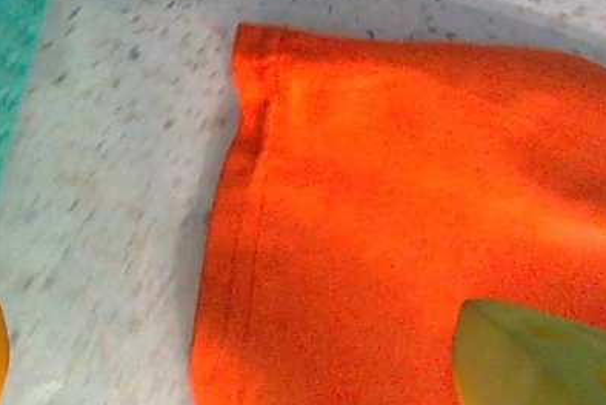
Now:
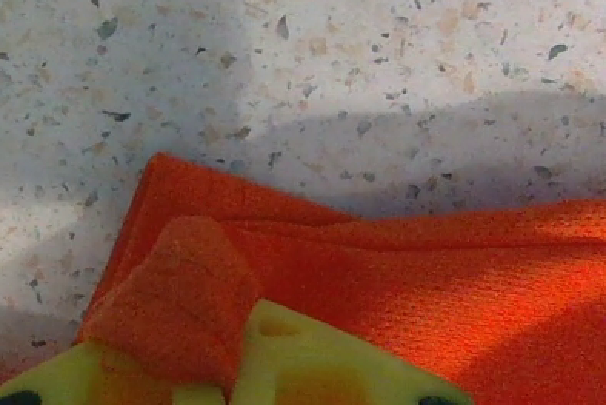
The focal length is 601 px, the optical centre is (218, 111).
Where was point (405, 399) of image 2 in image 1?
on the gripper
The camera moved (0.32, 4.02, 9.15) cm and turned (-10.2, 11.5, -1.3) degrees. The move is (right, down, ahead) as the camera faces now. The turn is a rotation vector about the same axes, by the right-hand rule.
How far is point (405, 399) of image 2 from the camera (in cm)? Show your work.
Same point in image 1: it moves with the camera, so can't triangulate
Estimated depth ≈ 6.2 cm
